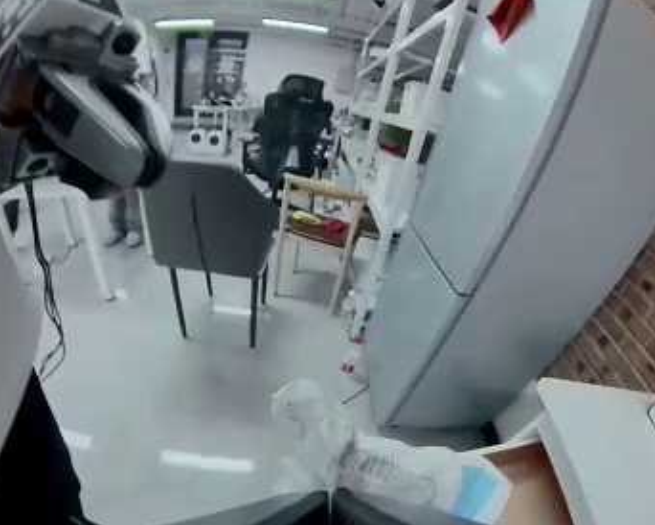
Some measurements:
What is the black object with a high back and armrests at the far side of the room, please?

An office chair

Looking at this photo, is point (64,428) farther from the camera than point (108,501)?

Yes

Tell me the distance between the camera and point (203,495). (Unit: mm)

760 mm

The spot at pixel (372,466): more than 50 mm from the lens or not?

Yes

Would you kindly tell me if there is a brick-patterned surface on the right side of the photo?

Yes, there is.

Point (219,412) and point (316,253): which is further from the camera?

Point (316,253)

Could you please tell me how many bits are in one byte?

Eight bits

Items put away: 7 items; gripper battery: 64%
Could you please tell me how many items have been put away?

7 items

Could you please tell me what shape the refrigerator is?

It is a tall rectangular box.

